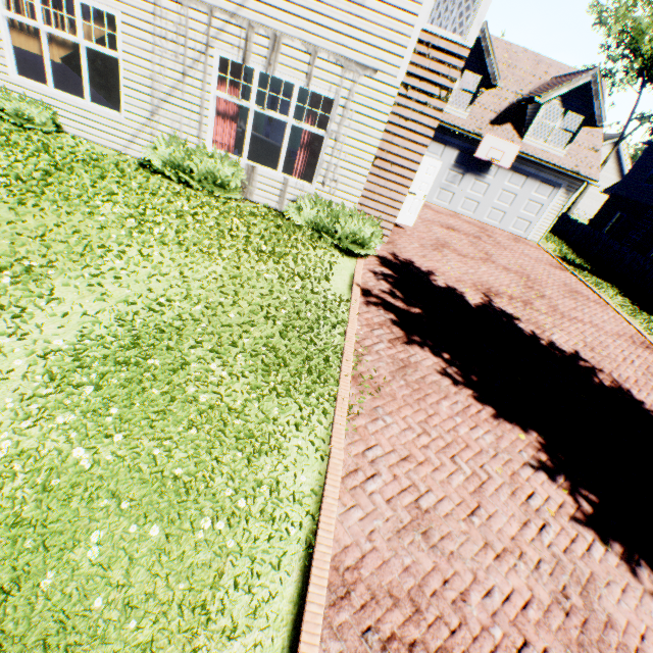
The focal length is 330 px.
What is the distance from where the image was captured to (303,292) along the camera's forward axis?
6.75 metres

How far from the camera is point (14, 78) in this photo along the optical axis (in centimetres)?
799

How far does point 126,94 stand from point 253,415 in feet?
27.8

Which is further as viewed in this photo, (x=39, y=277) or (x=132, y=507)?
(x=39, y=277)

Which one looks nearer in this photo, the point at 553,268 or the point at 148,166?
the point at 148,166

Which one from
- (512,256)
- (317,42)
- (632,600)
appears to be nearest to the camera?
(632,600)

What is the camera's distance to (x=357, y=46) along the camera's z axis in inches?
265

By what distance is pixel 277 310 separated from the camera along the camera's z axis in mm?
6102

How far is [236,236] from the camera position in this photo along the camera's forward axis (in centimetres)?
689

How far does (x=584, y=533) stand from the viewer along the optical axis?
4.62m

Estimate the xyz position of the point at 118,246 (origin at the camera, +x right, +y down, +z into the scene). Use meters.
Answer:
(-3.79, -1.46, 5.96)

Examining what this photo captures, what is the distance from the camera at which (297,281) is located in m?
6.97

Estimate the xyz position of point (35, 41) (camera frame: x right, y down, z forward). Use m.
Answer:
(-6.86, -6.72, 7.69)

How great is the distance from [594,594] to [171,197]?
953 centimetres

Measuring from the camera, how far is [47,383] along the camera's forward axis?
153 inches

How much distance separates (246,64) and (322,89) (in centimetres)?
176

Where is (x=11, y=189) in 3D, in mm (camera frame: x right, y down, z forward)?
(-5939, -2589, 6160)

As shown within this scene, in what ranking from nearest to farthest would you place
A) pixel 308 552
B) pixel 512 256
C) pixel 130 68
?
pixel 308 552, pixel 130 68, pixel 512 256

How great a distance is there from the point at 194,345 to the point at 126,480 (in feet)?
6.59

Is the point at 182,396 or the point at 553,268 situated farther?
the point at 553,268

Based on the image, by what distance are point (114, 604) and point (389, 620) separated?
2.56 meters

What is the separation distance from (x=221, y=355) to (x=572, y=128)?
1960cm

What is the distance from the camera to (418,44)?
22.9 ft
